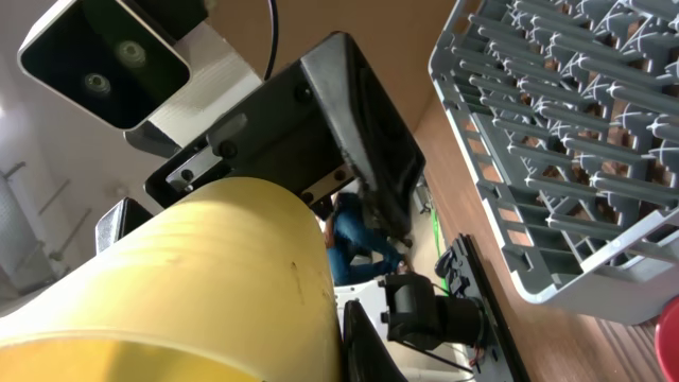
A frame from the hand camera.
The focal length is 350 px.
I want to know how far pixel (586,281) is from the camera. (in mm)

265 millimetres.

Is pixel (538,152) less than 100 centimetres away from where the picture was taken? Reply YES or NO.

YES

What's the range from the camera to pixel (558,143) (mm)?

426 millimetres or so.

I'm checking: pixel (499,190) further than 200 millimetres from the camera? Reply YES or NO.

YES

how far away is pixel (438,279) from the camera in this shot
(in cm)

Looks like 66.2 centimetres.

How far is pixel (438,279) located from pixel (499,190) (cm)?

The distance is about 30.6 centimetres.

